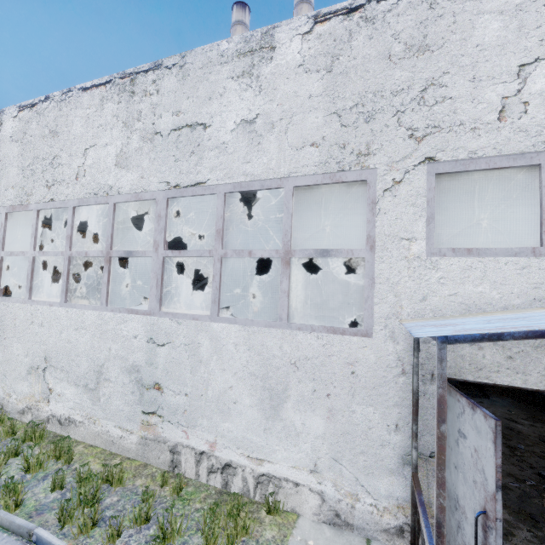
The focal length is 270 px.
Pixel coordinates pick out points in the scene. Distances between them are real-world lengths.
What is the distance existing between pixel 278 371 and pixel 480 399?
8290mm

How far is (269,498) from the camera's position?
4.23 meters

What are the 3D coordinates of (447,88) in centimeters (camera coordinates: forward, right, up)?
(379, 243, 255)

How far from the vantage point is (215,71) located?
5172 millimetres

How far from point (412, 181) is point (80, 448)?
769cm

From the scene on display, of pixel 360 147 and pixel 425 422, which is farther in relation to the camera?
pixel 360 147

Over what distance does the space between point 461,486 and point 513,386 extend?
4.40 feet

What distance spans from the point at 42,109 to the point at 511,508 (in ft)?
41.6

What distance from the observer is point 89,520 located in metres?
3.64

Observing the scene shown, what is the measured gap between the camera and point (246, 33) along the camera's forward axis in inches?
196

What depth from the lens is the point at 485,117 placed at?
3604 millimetres

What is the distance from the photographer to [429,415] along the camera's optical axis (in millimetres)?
3584

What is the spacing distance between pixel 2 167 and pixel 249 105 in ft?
24.2

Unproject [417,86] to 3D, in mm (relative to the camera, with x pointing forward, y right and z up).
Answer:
(3922, 2090, 2678)

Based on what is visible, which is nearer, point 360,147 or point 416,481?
point 416,481

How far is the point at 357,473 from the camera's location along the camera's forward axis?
3.83m

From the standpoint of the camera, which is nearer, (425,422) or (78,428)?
(425,422)

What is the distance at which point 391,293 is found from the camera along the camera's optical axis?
385 centimetres

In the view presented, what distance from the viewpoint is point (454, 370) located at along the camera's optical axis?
353 centimetres

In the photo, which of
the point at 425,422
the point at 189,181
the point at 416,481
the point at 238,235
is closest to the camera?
the point at 416,481

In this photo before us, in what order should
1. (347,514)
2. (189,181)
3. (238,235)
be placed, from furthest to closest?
(238,235), (189,181), (347,514)

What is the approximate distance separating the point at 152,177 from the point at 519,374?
262 inches

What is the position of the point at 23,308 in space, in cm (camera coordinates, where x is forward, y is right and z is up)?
(664, -607, -88)
